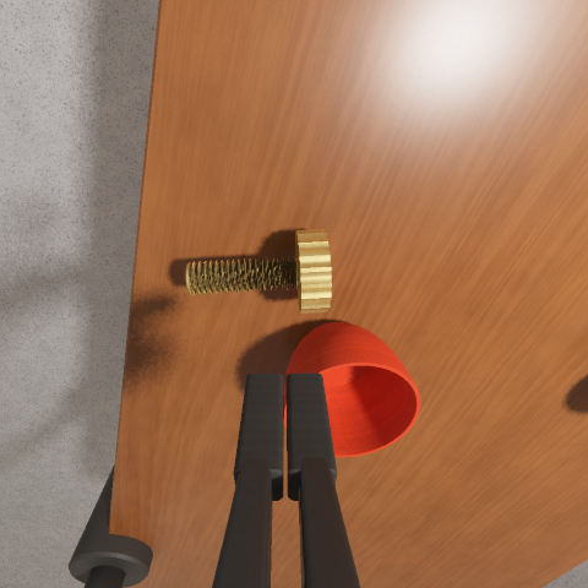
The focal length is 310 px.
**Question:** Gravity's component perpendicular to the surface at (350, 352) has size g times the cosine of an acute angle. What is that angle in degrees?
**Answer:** 88

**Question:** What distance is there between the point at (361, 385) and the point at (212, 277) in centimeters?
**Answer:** 14.5

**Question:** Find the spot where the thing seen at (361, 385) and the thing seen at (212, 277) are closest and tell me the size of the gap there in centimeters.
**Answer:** 1.8

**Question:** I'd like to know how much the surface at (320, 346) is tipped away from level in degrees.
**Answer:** 83

